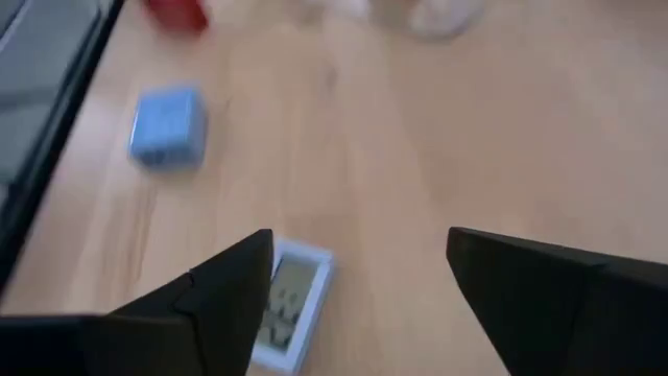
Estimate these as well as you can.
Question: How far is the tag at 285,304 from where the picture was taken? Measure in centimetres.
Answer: About 18.0 centimetres.

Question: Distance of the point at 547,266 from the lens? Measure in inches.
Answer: About 2.7 inches.

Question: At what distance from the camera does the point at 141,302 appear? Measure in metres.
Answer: About 0.062 metres.

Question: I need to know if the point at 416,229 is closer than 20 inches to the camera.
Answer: Yes.

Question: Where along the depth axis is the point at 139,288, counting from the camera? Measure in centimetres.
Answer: About 20.8 centimetres.

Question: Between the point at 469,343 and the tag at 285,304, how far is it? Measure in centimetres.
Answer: About 9.6 centimetres.

